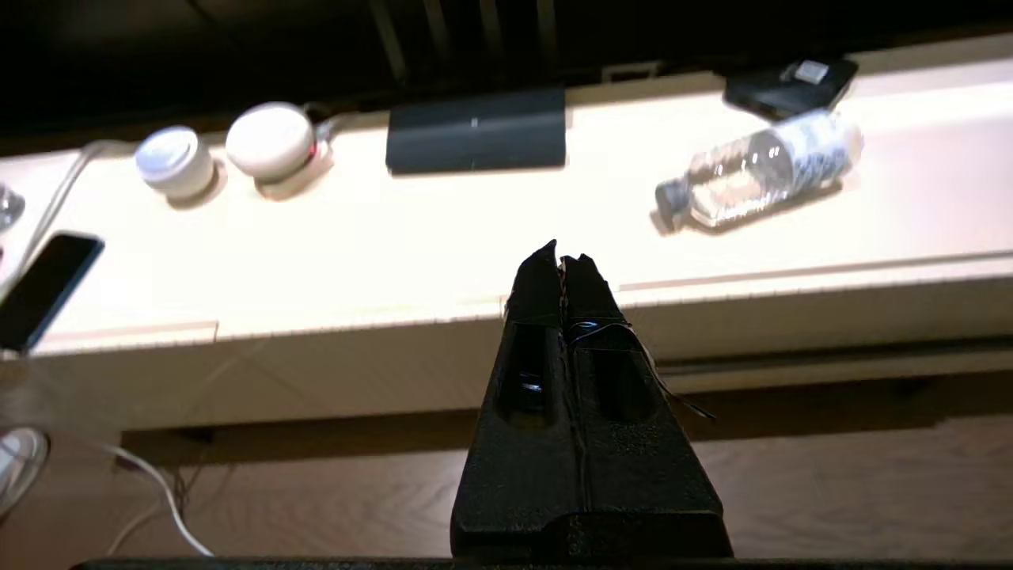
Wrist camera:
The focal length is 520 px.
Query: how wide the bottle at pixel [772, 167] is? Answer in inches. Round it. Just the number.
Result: 3
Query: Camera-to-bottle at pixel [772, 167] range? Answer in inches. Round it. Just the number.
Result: 20
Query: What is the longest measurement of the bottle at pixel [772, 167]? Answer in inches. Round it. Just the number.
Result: 8
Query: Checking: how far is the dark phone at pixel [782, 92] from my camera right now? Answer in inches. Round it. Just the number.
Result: 23
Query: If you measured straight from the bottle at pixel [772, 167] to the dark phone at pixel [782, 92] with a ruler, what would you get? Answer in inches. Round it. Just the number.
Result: 5
